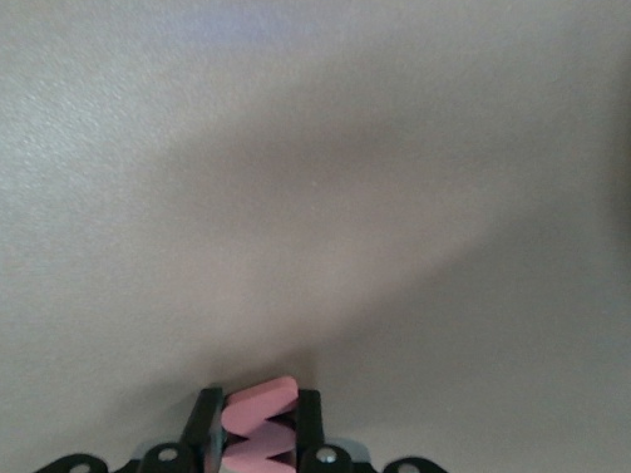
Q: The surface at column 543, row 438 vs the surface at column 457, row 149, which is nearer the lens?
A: the surface at column 457, row 149
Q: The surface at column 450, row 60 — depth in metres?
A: 0.145 m
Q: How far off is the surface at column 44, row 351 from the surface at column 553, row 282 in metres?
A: 0.168 m
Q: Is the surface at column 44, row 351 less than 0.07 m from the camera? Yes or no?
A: no
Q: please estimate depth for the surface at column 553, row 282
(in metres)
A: 0.161 m
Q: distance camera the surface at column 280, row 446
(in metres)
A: 0.152 m
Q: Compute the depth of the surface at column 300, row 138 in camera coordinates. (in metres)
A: 0.146 m
